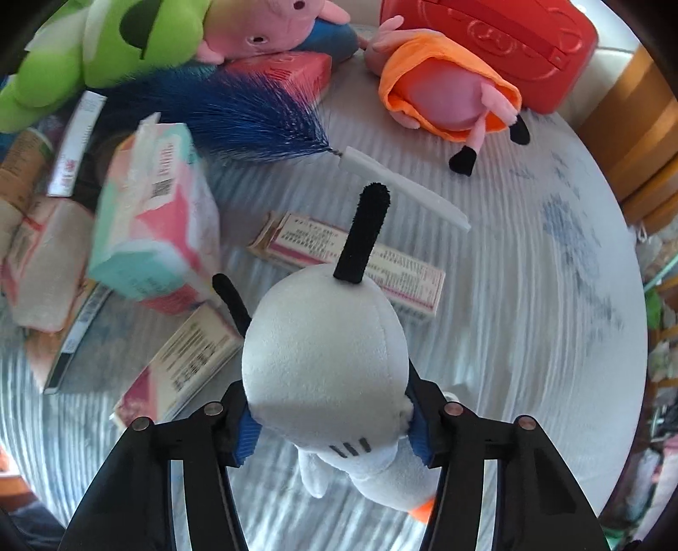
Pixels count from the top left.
Ranking the white plush toy at (326, 361) and the tabletop at (529, 297) by distance from the camera, which comes out farther?

the tabletop

Which is closest to the camera between pixel (235, 454) and pixel (254, 506)?

pixel (235, 454)

What's the spatial distance between the white plush toy at (326, 361) and the tabletop at (529, 297), in inches? Roughly is fine.

7 inches

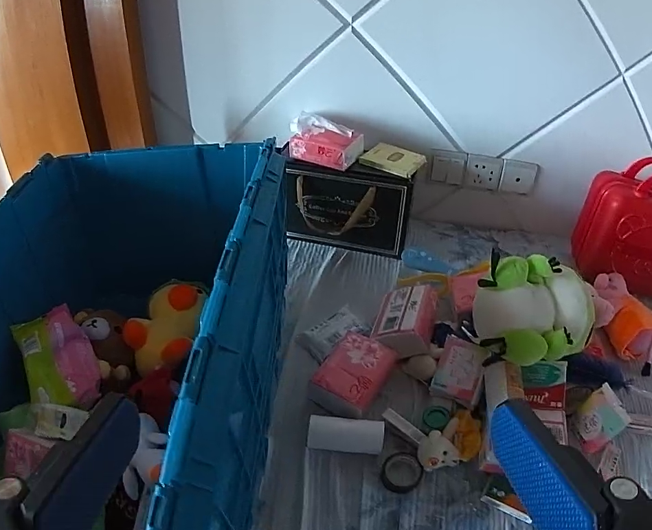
Ranking the blue plastic crate at (236, 362) and the green plush frog at (534, 313) by distance from the camera, which comes out farther?

the green plush frog

Which is closest to the camera between pixel (211, 117) and pixel (17, 471)?

pixel (17, 471)

What's the spatial distance between the blue plastic crate at (236, 362) and pixel (211, 117), in inches? Roughly is fine.

29 inches

